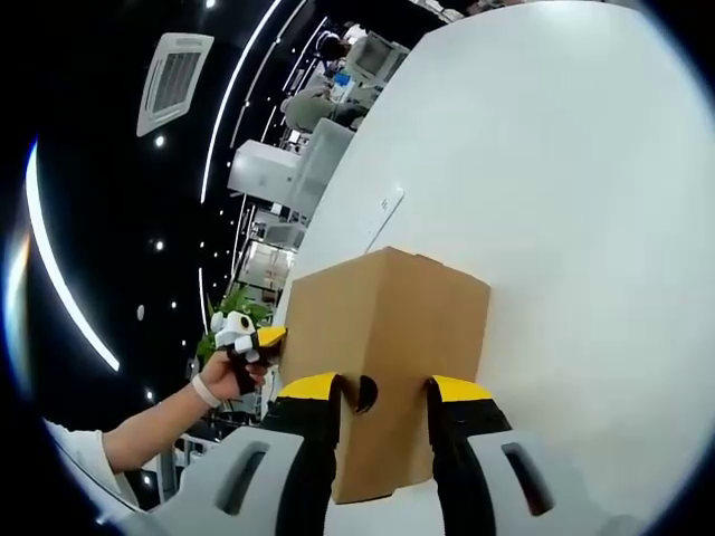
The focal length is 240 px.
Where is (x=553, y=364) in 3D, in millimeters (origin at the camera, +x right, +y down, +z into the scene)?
(107, 54, 100)

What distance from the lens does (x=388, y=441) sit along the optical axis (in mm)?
98

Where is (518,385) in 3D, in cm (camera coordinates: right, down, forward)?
(9.3, 7.2, 11.5)

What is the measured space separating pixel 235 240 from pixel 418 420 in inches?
243.44

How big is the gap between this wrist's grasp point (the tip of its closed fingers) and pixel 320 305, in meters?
0.083

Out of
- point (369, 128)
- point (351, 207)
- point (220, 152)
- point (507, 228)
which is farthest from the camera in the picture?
point (220, 152)

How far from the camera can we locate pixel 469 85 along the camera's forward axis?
0.740 ft

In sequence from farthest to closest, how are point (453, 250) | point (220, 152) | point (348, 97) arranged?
point (220, 152) → point (348, 97) → point (453, 250)

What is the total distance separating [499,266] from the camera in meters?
0.156

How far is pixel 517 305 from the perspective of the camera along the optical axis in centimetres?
13.5

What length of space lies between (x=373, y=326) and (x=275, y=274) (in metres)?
5.371

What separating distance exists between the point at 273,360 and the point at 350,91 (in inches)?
115.52

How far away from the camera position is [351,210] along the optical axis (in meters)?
0.503

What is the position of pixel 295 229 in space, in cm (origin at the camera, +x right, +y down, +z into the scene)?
(-81.3, -45.8, 239.1)

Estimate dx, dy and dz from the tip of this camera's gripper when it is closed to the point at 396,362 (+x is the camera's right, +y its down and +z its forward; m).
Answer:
(0.000, -0.012, -0.021)

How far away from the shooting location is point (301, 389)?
92mm

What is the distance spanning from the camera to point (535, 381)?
0.106 meters

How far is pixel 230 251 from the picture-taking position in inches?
203.79

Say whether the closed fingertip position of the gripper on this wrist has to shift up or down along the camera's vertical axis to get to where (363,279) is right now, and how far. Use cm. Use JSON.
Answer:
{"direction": "up", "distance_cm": 5.1}

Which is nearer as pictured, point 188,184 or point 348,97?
point 348,97

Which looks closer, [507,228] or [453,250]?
[507,228]

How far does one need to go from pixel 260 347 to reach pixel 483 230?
1.067 ft

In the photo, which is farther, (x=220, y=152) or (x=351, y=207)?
(x=220, y=152)

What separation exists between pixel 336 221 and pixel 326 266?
120 millimetres

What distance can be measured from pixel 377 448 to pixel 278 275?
210.92 inches

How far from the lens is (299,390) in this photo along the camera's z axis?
9.1 cm

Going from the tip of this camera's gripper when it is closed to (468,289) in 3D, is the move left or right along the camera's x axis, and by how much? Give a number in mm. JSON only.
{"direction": "right", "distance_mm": 49}
